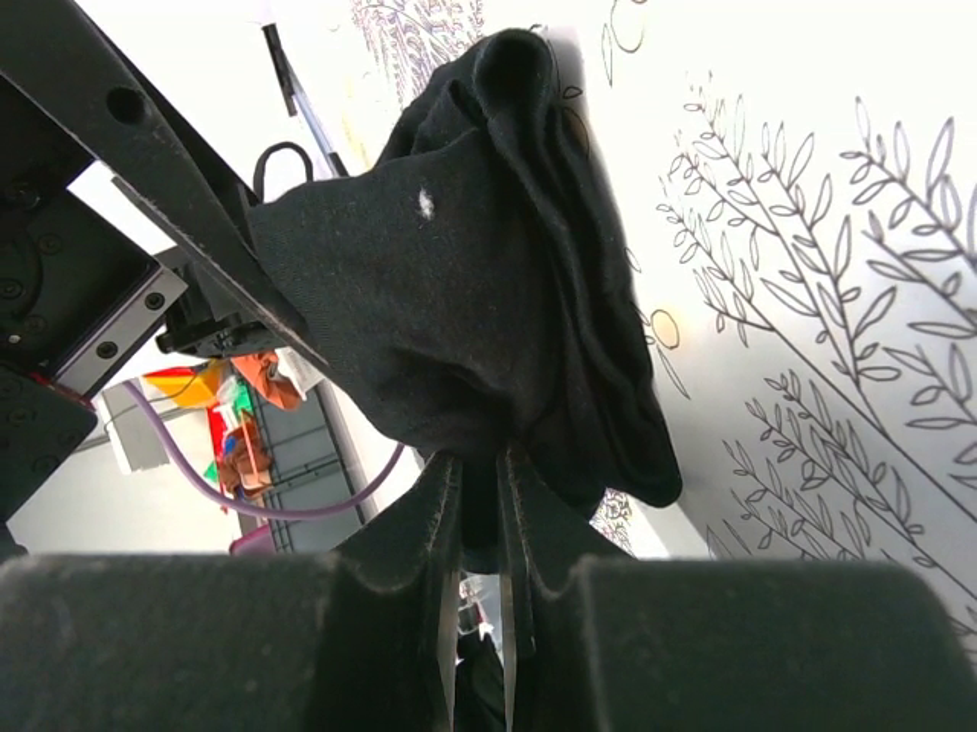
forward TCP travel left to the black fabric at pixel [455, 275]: 1 cm
